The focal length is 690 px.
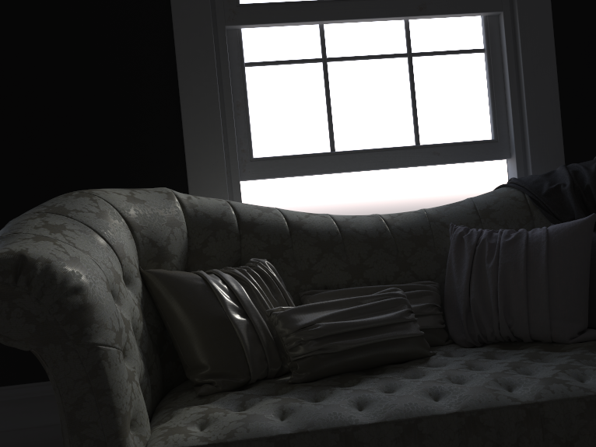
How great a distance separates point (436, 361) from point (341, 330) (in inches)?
14.2

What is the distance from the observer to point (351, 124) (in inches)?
133

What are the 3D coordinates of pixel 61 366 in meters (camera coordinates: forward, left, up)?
(1.62, 0.56, -0.34)

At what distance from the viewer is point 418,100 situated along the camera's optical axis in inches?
135

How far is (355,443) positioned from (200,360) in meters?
0.62

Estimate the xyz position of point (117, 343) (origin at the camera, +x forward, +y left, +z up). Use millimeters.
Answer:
(1722, 452, -300)

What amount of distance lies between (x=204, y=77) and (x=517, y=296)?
171 centimetres

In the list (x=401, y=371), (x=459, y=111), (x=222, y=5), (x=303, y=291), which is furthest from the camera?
(x=459, y=111)

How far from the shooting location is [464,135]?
345 cm

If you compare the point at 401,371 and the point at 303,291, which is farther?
the point at 303,291

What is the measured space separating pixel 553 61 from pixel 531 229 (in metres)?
1.08

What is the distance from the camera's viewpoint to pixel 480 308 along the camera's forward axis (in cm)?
244

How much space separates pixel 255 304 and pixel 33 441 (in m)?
1.54

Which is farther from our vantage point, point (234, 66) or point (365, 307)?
point (234, 66)

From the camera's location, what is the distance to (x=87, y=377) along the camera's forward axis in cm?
162

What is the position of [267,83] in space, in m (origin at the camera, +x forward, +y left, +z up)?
(3.34, 0.15, 0.67)

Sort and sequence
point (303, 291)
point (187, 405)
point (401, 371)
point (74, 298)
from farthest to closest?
point (303, 291) > point (401, 371) > point (187, 405) > point (74, 298)

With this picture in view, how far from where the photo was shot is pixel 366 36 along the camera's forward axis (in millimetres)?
3404

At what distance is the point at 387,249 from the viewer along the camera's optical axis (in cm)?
273

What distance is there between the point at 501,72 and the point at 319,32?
0.93m

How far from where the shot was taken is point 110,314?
5.71 feet

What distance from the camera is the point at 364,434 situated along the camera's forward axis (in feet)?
5.65

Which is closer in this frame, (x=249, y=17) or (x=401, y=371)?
(x=401, y=371)
